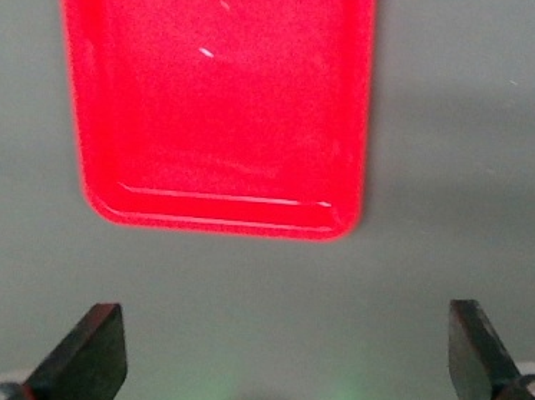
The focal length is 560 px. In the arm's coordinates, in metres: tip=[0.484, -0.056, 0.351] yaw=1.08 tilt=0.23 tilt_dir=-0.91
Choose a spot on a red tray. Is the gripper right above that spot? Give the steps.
Red tray: at (218, 45)
Going straight down, the gripper lands at: (348, 85)
Gap right in the image: about -0.117 m
Gap up in the image: about 0.034 m
Image right, in the arm's axes = (cos(yaw), sin(yaw)) = (cos(1.08), sin(1.08)) = (0.471, 0.882)
Image up, in the arm's axes = (-sin(yaw), cos(yaw)) = (-0.882, 0.471)
Move = gap right * image right + gap up * image up = -0.117 * (0.471, 0.882) + 0.034 * (-0.882, 0.471) = (-0.085, -0.087) m
Goal = tip + move = (0.484, -0.056) + (-0.085, -0.087) = (0.399, -0.143) m
Distance to move = sqrt((-0.085)^2 + (-0.087)^2) = 0.122 m
Lined up (within 0.02 m)? 0.122 >= 0.02, so no
